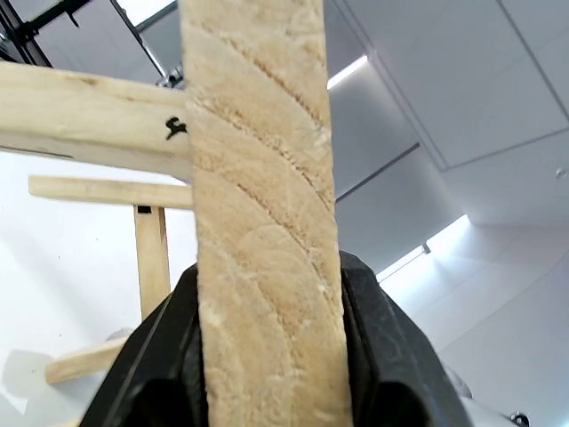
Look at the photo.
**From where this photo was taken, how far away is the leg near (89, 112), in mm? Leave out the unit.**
77

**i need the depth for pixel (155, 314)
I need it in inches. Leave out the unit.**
2.5

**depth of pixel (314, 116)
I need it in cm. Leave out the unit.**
6.1

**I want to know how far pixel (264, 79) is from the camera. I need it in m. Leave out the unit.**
0.061

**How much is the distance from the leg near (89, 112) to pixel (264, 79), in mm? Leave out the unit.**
54

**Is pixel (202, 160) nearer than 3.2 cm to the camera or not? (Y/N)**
N.

